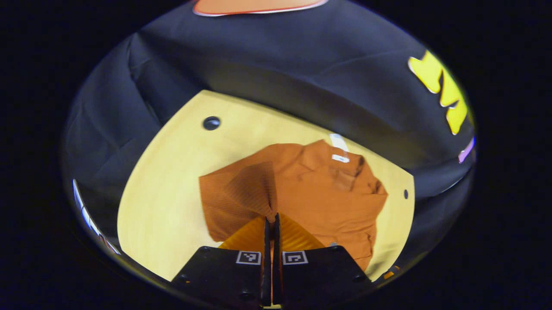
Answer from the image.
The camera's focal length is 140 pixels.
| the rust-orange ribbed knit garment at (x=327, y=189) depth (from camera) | 36.5 cm |
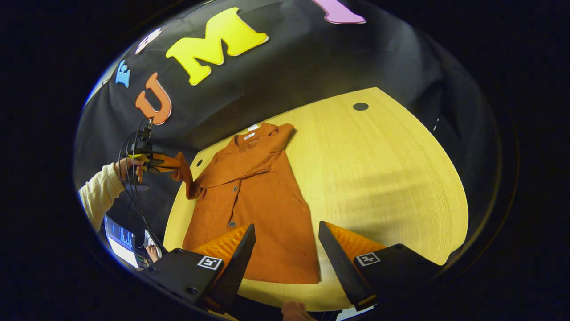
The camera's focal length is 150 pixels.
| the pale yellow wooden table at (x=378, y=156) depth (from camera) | 27.0 cm |
